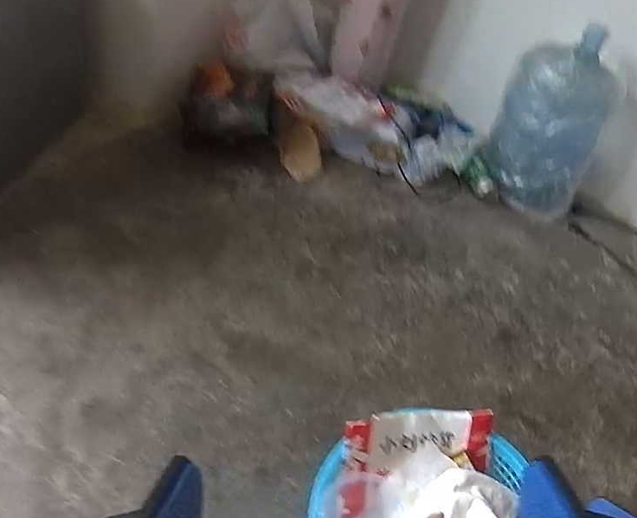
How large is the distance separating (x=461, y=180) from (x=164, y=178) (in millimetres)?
688

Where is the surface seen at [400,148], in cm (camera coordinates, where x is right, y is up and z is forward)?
(17.6, 24.5, 114.7)

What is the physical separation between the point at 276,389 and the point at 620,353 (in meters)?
0.71

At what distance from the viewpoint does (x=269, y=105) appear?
1.09 metres

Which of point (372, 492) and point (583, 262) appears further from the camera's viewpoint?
point (583, 262)

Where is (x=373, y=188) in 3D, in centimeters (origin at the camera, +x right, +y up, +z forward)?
(11.7, 15.4, 115.0)

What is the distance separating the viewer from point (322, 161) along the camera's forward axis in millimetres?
1180

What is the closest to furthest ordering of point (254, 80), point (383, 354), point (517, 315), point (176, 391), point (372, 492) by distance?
point (372, 492)
point (176, 391)
point (383, 354)
point (517, 315)
point (254, 80)

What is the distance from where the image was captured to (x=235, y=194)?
104.5 centimetres

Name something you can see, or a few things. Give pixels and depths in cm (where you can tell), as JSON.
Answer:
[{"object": "large water bottle", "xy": [555, 133]}, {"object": "red-and-white snack bag", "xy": [425, 437], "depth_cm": 50.5}]

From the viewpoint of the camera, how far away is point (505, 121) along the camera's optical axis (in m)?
1.18

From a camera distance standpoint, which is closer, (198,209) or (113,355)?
(113,355)

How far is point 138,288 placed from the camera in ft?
2.74

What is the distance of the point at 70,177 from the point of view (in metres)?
1.00

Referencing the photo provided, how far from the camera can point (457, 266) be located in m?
1.03

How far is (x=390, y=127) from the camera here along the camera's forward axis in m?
1.15

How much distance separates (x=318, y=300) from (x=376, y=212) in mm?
288

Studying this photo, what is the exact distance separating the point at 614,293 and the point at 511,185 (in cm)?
35.1
